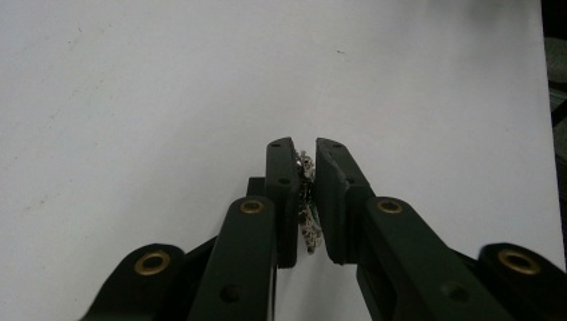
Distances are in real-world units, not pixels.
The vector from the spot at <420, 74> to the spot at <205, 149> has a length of 13 centimetres.
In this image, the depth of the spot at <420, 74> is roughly 17 centimetres.
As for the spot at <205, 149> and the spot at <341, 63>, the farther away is the spot at <341, 63>.
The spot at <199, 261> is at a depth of 7 centimetres.
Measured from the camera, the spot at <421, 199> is 13 centimetres away.
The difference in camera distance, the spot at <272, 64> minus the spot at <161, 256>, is 11 centimetres.
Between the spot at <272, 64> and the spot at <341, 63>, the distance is 4 centimetres.
